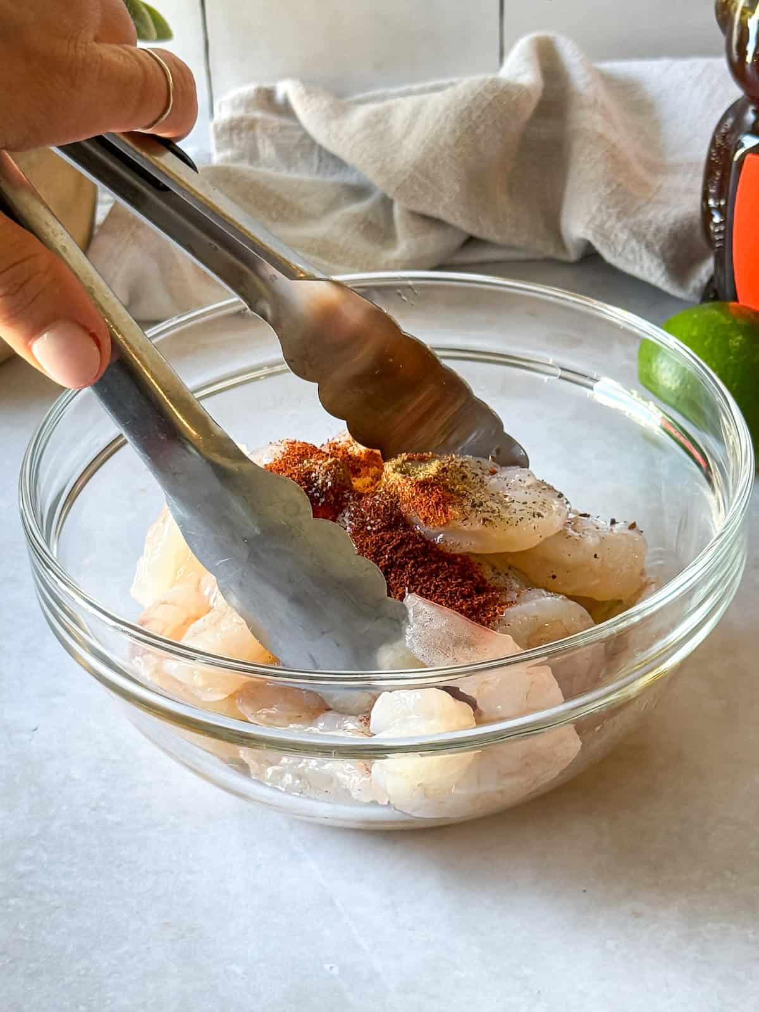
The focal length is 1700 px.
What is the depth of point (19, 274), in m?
0.389
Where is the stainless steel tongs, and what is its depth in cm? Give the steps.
Location: (302, 308)
Endpoints: (95, 138), (524, 465)
Size in pixels = √((524 − 95)² + (465 − 138)²) = 539 px
Physical size ≈ 14.4 cm
Depth = focal length × physical size / size in pixels = 1700 × 14.4 / 539 = 45.4 cm
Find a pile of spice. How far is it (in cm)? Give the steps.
Location: (388, 526)
Endpoints: (286, 439), (501, 613)
Size in pixels = √((501 − 286)² + (613 − 439)²) = 277 px
Physical size ≈ 7.1 cm
Depth = focal length × physical size / size in pixels = 1700 × 7.1 / 277 = 43.6 cm
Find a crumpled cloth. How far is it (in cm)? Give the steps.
Location: (460, 176)
Endpoints: (105, 222), (708, 141)
Size in pixels = √((708 − 105)² + (222 − 141)²) = 608 px
Physical size ≈ 24.0 cm
Depth = focal length × physical size / size in pixels = 1700 × 24.0 / 608 = 67.1 cm
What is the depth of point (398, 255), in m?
0.666
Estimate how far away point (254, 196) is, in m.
0.691
